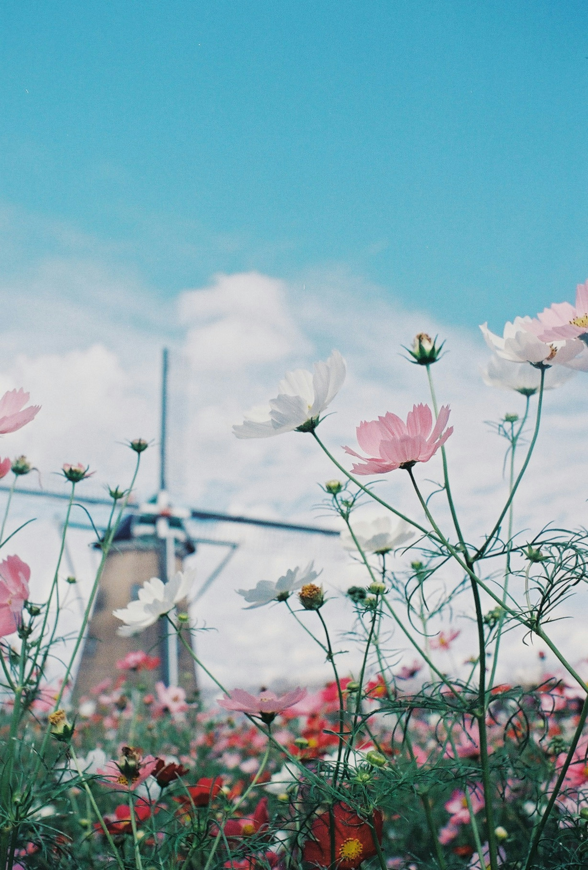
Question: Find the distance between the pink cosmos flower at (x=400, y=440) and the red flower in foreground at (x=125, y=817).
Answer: roughly 496 mm

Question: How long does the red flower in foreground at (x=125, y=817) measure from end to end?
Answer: roughly 58 mm

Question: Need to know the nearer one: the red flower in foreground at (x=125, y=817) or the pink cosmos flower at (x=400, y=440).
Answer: the pink cosmos flower

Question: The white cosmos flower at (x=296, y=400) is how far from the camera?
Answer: roughly 705 mm

